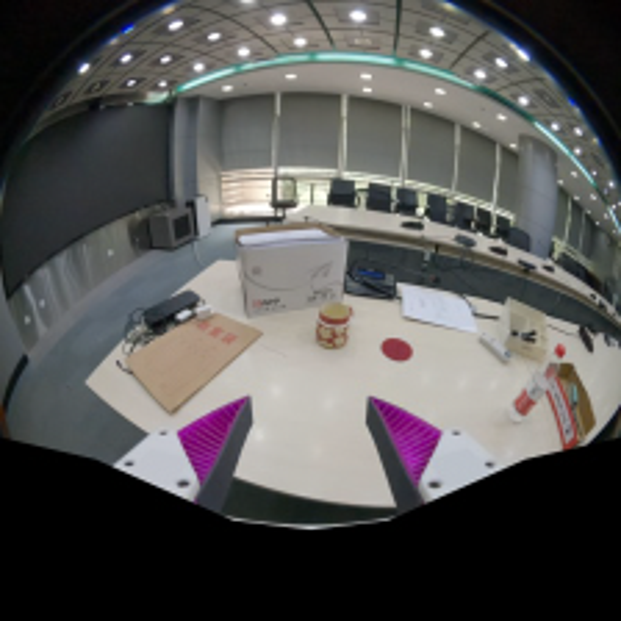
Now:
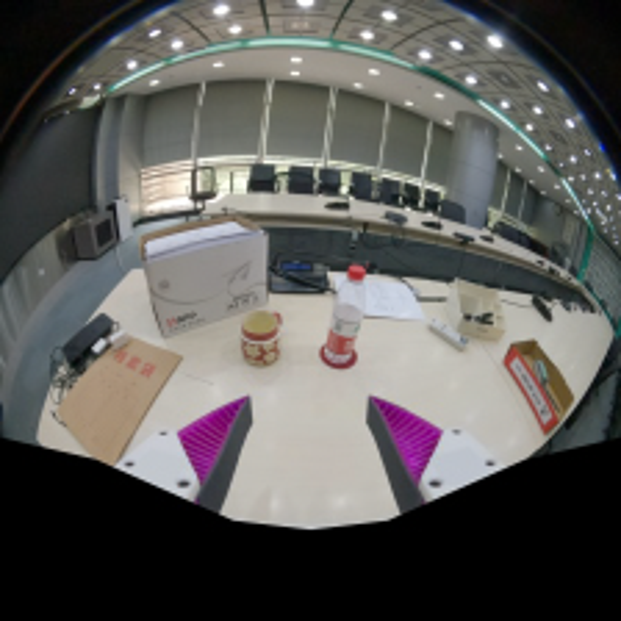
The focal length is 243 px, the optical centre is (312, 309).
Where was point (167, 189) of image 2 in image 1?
[248, 194]
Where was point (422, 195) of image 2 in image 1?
[494, 222]
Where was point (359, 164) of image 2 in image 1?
[434, 186]
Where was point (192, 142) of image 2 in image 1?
[272, 151]
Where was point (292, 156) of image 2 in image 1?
[370, 173]
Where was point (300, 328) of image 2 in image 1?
[367, 324]
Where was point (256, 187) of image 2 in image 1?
[336, 200]
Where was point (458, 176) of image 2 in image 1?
[525, 202]
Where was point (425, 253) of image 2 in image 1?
[492, 279]
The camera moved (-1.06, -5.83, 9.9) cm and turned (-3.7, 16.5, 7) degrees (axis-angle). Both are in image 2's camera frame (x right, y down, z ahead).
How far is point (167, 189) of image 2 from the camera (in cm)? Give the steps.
In image 1: (248, 194)
Lens distortion: too large to triangulate
Depth by eye ~ 377.2 cm
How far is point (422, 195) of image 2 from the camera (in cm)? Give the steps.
In image 1: (494, 222)
Lens distortion: too large to triangulate
Depth by eye ~ 519.1 cm
